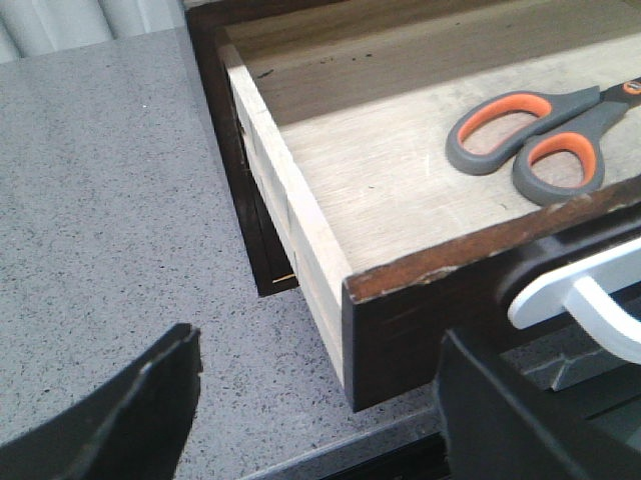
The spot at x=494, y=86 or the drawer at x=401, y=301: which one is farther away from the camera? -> spot at x=494, y=86
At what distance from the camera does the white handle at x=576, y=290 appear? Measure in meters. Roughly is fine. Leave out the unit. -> 0.16
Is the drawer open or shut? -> The drawer is open.
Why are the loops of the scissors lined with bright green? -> They aren't green; the scissors' loops are grey with orange linings.
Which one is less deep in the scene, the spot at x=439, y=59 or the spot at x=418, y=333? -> spot at x=418, y=333
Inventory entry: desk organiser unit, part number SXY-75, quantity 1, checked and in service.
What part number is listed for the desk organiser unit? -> SXY-75
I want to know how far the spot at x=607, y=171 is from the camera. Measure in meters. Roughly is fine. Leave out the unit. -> 0.26
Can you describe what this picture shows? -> A pair of scissors with grey and orange handles lies in a dark-fronted wooden drawer with a white handle, on a speckled grey surface, with dark gripper fingers at the bottom edge.
